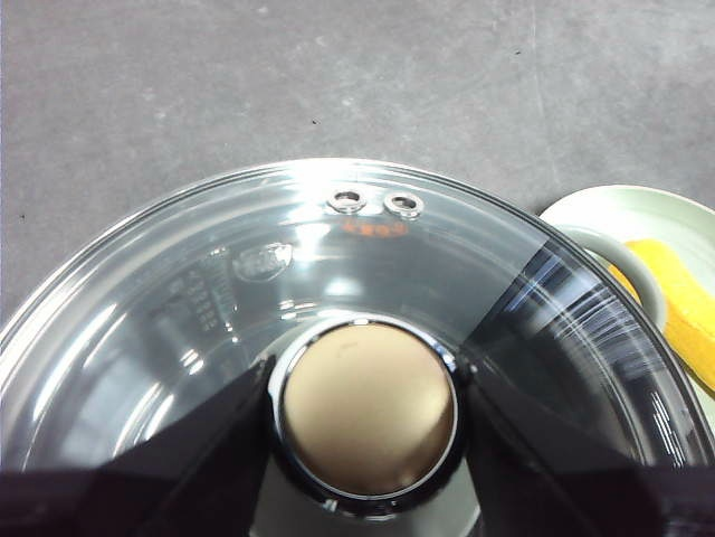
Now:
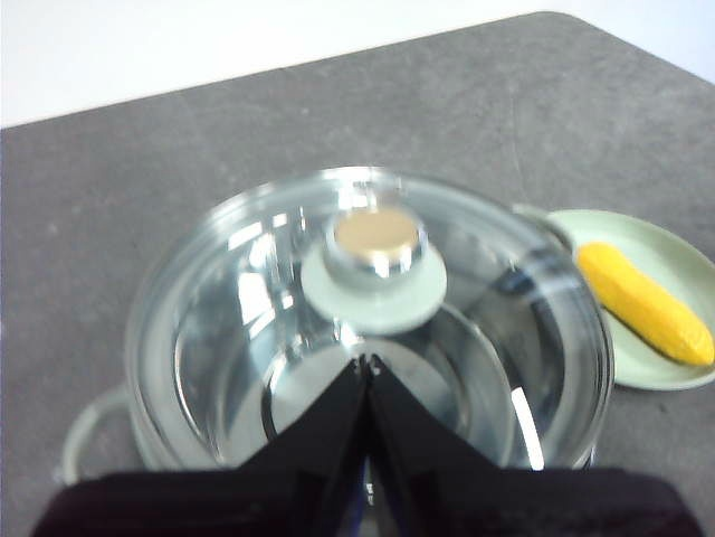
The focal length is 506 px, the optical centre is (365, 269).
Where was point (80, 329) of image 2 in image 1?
out of view
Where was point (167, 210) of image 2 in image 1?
[68, 161]
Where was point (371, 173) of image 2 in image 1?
[358, 172]
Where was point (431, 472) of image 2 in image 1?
on the gripper
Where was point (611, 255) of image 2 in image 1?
[667, 262]
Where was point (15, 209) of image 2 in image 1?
out of view
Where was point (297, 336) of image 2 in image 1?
hidden
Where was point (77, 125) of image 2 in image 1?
out of view
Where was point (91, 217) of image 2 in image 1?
out of view
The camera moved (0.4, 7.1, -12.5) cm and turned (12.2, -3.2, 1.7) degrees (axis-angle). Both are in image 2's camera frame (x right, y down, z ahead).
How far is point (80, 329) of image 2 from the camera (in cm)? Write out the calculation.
Match in image 1: out of view, so can't triangulate
Estimated depth ~ 42.3 cm
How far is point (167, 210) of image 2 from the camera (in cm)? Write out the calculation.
Match in image 1: (68, 161)
Lens distortion: small
Corrected for the turn = (68, 161) rotated by (-12.2, 3.2, -1.7) degrees = (109, 280)
Disparity in y = 280 - 210 = 70 px
Pixels from centre = 280 - 269 = 11 px
Depth = (focal length * move down - pixels from centre * move ahead) / disparity = (506 * 7.1 - 11 * (-12.5)) / 70 = (3592.6 - (-137.5)) / 70 = 3730.1 / 70 = 53.3 cm
